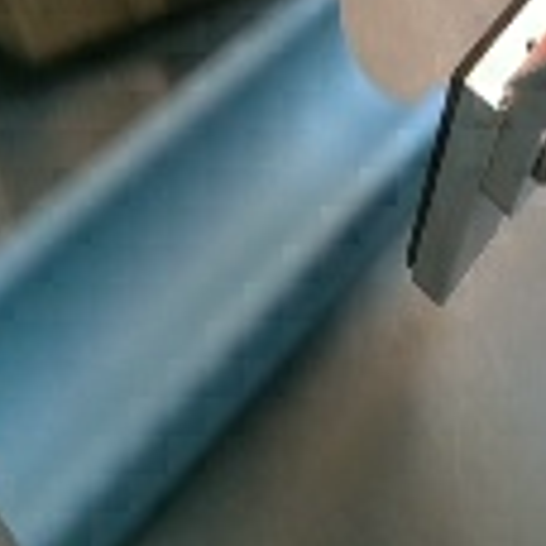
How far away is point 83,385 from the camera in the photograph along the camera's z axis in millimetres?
129

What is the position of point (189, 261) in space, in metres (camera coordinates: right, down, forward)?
(-0.016, -0.002, 0.141)

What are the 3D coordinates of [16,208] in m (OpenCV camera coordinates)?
(-0.054, -0.010, 0.154)

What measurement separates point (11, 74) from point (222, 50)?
0.05 metres

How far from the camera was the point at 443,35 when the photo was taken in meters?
0.19

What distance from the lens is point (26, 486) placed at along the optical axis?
12.0 cm

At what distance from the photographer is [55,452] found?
124 mm

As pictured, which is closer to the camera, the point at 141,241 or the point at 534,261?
the point at 141,241

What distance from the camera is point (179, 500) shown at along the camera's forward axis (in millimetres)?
134

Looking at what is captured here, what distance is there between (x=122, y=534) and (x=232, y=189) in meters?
0.05

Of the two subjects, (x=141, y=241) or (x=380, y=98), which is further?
(x=380, y=98)

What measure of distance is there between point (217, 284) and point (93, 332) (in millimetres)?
24

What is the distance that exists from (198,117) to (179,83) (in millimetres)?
34

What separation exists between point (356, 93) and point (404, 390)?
49 mm

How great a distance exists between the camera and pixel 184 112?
0.14 metres

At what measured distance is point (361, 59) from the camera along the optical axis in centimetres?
18.2

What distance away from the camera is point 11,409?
125 mm

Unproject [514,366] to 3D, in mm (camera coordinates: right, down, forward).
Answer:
(48, 14, 152)

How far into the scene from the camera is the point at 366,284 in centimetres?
15.6
